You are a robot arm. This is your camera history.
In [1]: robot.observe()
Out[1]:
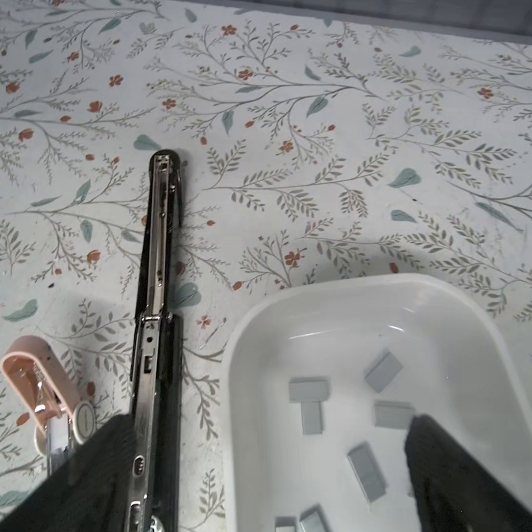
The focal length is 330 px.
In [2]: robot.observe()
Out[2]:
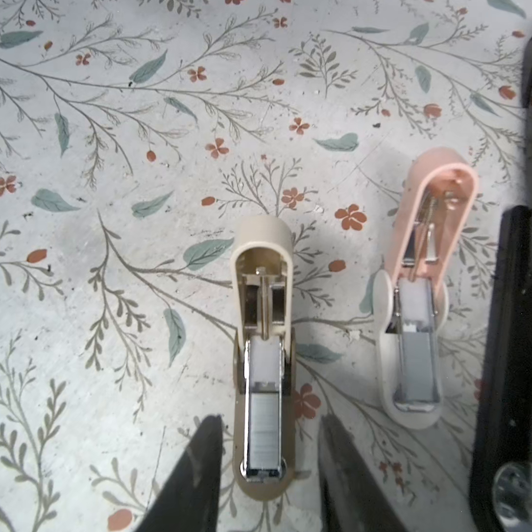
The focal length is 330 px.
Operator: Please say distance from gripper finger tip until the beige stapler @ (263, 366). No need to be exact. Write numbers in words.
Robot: Five centimetres.
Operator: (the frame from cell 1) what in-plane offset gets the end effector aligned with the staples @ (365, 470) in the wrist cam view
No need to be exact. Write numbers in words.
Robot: Six centimetres to the right, then thirteen centimetres down.
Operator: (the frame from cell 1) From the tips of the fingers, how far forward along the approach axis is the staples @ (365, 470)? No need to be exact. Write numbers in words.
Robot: Seven centimetres.
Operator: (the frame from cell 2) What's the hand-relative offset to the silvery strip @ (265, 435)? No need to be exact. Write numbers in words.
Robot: Zero centimetres to the left, then four centimetres down, then three centimetres forward.
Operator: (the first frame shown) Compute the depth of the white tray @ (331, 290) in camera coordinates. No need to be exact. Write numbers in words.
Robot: Twenty-one centimetres.
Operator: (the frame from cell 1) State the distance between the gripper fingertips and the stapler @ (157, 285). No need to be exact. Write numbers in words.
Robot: Eighteen centimetres.
